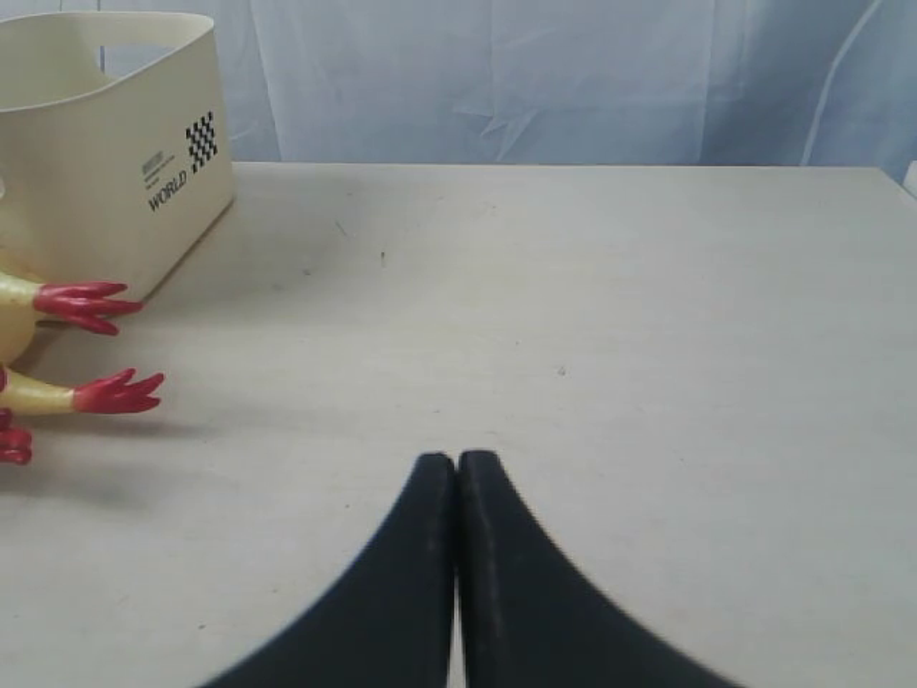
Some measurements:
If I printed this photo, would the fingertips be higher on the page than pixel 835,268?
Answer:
no
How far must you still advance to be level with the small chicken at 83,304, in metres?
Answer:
about 0.217 metres
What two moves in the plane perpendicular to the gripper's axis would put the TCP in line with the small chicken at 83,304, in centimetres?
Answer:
17.4 centimetres left, then 4.0 centimetres down
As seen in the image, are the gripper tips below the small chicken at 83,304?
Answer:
yes
